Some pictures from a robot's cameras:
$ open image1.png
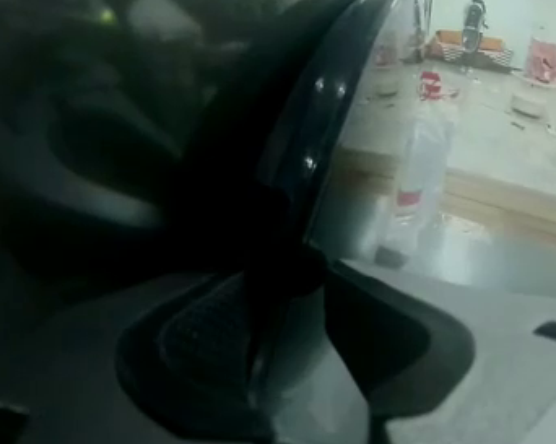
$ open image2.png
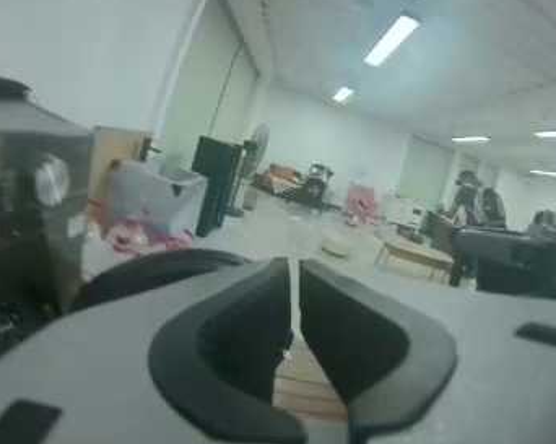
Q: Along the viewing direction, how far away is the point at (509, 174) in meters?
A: Approximately 5.0 meters.
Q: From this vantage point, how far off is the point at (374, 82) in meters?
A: Roughly 3.9 meters from the viewpoint.
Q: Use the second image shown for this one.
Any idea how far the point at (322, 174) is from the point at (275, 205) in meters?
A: Just about 1.4 meters.
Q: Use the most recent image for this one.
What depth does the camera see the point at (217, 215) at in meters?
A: 2.9 meters, roughly.
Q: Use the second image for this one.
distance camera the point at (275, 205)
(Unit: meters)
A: Maybe 5.1 meters.
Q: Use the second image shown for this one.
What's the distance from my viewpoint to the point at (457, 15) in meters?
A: Approximately 1.4 meters.
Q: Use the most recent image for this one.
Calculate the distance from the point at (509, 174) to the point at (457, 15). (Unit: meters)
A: Just about 5.8 meters.
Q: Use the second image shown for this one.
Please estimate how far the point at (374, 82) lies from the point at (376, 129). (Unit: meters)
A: ~1.8 meters
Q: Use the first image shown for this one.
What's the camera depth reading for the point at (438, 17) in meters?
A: Somewhere near 3.4 meters.
